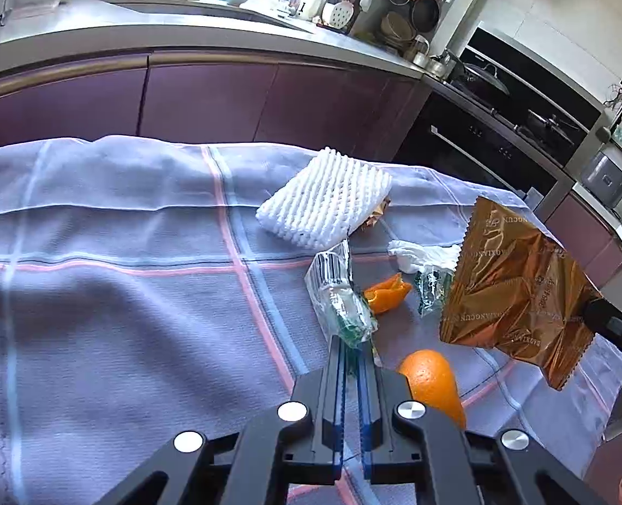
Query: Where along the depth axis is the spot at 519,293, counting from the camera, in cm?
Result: 15.5 centimeters
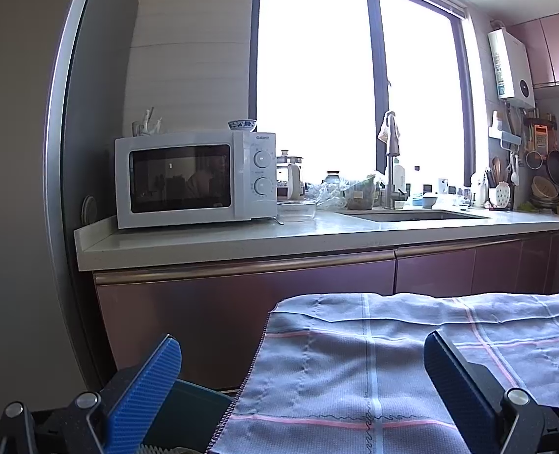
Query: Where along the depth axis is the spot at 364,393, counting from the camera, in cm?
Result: 24.2 centimeters
